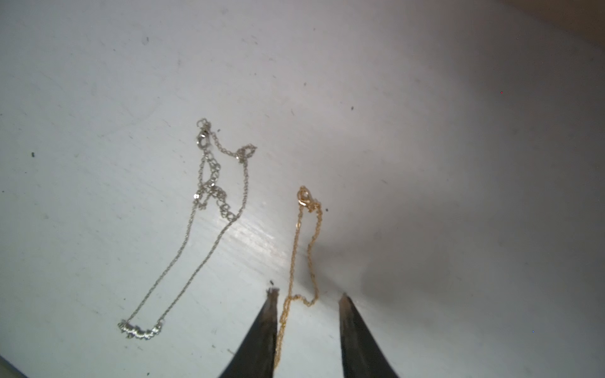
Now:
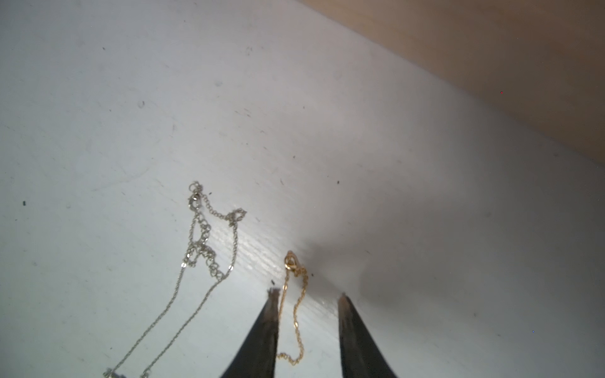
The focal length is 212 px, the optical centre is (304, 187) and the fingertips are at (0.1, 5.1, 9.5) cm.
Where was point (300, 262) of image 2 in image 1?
[313, 197]
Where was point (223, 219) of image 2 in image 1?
[232, 156]
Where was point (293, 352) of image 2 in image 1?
[308, 294]
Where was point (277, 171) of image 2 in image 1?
[287, 101]
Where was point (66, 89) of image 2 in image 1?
[69, 31]
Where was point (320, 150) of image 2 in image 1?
[333, 75]
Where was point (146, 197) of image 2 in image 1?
[154, 139]
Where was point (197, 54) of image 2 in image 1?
out of view
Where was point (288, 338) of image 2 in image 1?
[303, 279]
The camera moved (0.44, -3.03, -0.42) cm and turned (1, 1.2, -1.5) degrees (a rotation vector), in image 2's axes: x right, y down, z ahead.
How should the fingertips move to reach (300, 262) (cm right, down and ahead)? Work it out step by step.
Match in image 1: (313, 197)
Lens distortion: small
Without the rotation = (313, 197) rotated by (-1, -1.2, 1.5) degrees = (308, 201)
Parallax in y = 201 - 262 = -61 px
Pixels from centre = 201 - 187 = 14 px
Depth = (focal length * move down - pixels from centre * move ahead) / parallax = (212 * (-3.03) - 14 * (-0.42)) / (-61) = (-642.36 - (-5.88)) / (-61) = -636.48 / (-61) = 10.4 cm
Right of the camera ≈ -0.2 cm
Down from the camera ≈ 3.4 cm
From the fingertips = (right, down, depth) - fingertips = (-0.2, 3.4, 10.4) - (0.1, 5.1, 9.5) = (-0.3, -1.7, 0.9) cm
Would closing now pinch that exact spot? no
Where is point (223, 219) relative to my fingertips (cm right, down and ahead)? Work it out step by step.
Match in image 1: (232, 156)
Lens distortion: small
Without the rotation = (232, 156) rotated by (-1, -1.2, 1.5) degrees = (228, 158)
Parallax in y = 158 - 219 = -61 px
Pixels from centre = 158 - 187 = -29 px
Depth = (focal length * move down - pixels from centre * move ahead) / parallax = (212 * (-3.03) - (-29) * (-0.42)) / (-61) = (-642.36 - 12.18) / (-61) = -654.54 / (-61) = 10.7 cm
Right of the camera = (x - centre x) * depth / focal length = (223 - 304) * 10.7 / 212 = -4.1 cm
Down from the camera = (y - centre y) * depth / focal length = (219 - 187) * 10.7 / 212 = 1.6 cm
From the fingertips = (right, down, depth) - fingertips = (-4.1, 1.6, 10.7) - (0.1, 5.1, 9.5) = (-4.2, -3.5, 1.2) cm
Would closing now pinch that exact spot? no
